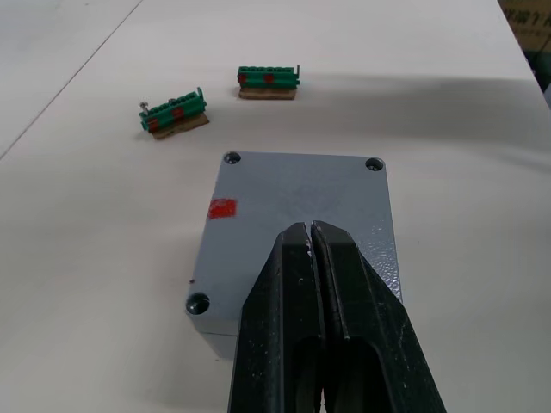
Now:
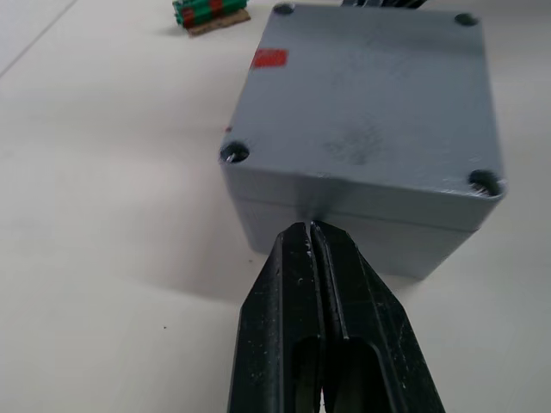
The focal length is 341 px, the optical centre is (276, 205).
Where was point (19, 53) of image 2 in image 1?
out of view
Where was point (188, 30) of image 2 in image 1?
[154, 135]
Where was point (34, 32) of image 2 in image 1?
[6, 140]
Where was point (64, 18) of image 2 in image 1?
[35, 124]
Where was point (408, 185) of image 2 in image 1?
hidden
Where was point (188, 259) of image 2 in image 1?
[167, 368]
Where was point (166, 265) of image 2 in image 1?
[147, 376]
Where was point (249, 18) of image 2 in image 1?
[208, 121]
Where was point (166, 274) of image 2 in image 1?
[147, 385]
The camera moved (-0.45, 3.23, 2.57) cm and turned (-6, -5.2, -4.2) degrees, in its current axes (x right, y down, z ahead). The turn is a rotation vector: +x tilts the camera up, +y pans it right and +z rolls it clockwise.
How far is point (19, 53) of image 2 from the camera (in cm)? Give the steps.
Match in image 1: out of view, so can't triangulate
Depth by eye: about 22.5 cm
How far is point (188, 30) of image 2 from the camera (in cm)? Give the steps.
Match in image 1: (154, 135)
Lens distortion: small
With the camera's turn undone = (154, 135) rotated by (6, 5.2, 4.2) degrees = (192, 92)
Disparity in y = 92 - 30 = 62 px
Pixels from centre = 92 - 205 = -113 px
Depth = (focal length * move down - pixels from centre * move ahead) / disparity = (341 * 3.23 - (-113) * 2.57) / 62 = (1101.43 - (-290.41)) / 62 = 1391.84 / 62 = 22.4 cm
